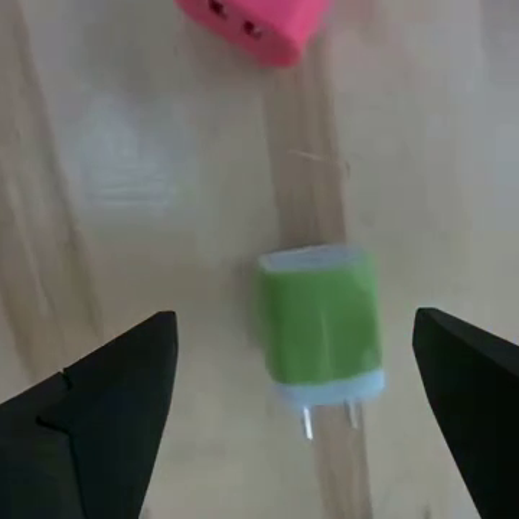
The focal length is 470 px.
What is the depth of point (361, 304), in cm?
12.7
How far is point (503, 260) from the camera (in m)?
0.16
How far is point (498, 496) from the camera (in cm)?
7.7
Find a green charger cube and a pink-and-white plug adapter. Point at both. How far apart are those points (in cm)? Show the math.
Green charger cube: pixel (317, 287), depth ≈ 12.4 cm
Pink-and-white plug adapter: pixel (267, 26), depth ≈ 10.5 cm
Offset in the image plane ≈ 6.1 cm
Depth offset = 12.4 − 10.5 = 1.9 cm
Total distance = √(offset in the image plane² + depth offset²) = √(6.1² + 1.9²) = 6.4 cm
